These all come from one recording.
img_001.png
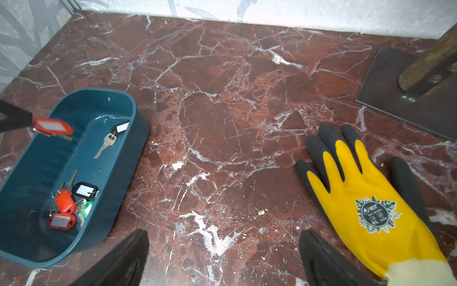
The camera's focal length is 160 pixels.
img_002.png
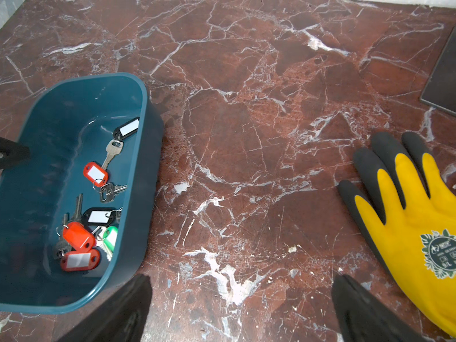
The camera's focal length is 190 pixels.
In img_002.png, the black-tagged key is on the left.
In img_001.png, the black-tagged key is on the left.
